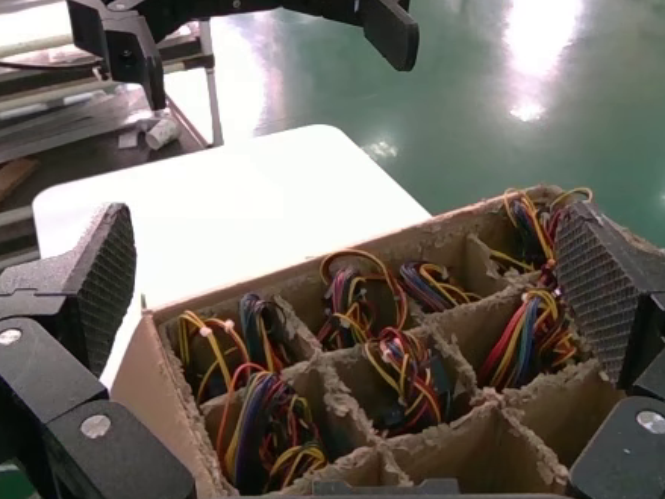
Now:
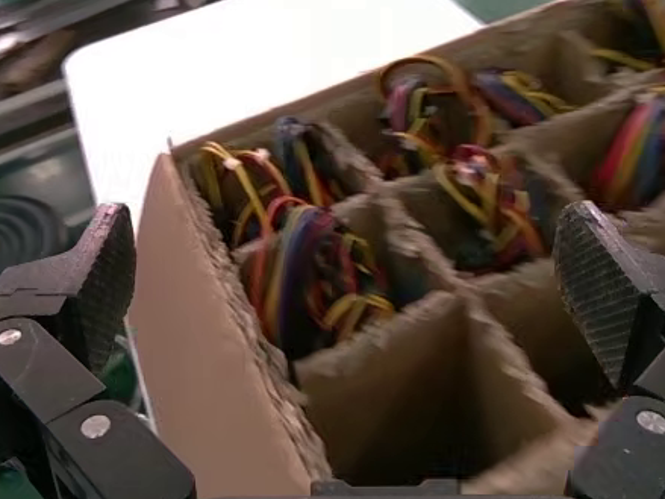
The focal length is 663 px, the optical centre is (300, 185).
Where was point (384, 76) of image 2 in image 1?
[326, 263]
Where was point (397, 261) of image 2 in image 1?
[331, 419]
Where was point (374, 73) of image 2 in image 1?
[319, 260]
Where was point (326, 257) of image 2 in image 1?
[276, 413]
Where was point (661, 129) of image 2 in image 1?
[536, 322]
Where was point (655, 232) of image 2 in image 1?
[527, 407]
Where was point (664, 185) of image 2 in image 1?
[537, 368]
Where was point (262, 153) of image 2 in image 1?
[229, 323]
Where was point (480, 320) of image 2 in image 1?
[392, 472]
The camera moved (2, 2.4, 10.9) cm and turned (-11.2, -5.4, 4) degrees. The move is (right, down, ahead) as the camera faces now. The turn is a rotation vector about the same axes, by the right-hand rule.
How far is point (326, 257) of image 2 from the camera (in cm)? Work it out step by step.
Same point in image 1: (276, 413)
Lens distortion: small
With the camera's turn undone = (276, 413) rotated by (11.2, 5.4, -4) degrees = (349, 275)
Parallax in x = 349 - 326 = 23 px
Pixels from centre = 349 - 300 = 49 px
Depth = (focal length * move right - pixels from centre * move ahead) / parallax = (663 * 2 - 49 * 10.9) / 23 = (1326 - 534.1) / 23 = 791.9 / 23 = 34.4 cm
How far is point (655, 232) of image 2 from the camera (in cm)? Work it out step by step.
Same point in image 1: (527, 407)
Lens distortion: small
With the camera's turn undone = (527, 407) rotated by (11.2, 5.4, -4) degrees = (598, 258)
Parallax in x = 598 - 655 = -57 px
Pixels from centre = 598 - 300 = 298 px
Depth = (focal length * move right - pixels from centre * move ahead) / parallax = (663 * 2 - 298 * 10.9) / (-57) = (1326 - 3248.2) / (-57) = -1922.2 / (-57) = 33.7 cm
